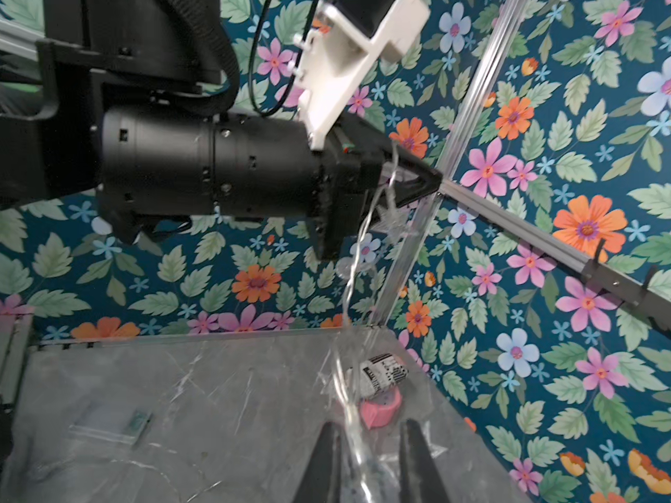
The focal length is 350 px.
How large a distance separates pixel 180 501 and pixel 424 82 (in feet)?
2.573

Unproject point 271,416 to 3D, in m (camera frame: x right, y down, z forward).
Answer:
(-0.101, 0.252, 0.593)

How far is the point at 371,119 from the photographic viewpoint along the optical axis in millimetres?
716

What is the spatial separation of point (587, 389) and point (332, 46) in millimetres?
677

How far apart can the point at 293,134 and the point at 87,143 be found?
0.108m

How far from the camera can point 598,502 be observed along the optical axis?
561mm

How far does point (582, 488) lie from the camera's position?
58.2cm

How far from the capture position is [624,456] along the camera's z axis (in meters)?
0.538

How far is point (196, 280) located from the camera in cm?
70.9

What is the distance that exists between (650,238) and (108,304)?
0.915m

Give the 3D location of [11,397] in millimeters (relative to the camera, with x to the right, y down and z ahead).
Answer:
(-406, 171, 478)

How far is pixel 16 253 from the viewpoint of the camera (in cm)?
54.9

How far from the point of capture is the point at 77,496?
1.362 feet

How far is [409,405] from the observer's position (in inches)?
28.77

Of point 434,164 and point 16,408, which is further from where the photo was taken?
point 434,164

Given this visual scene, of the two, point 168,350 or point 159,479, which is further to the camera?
point 168,350

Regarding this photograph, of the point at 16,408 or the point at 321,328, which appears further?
the point at 321,328
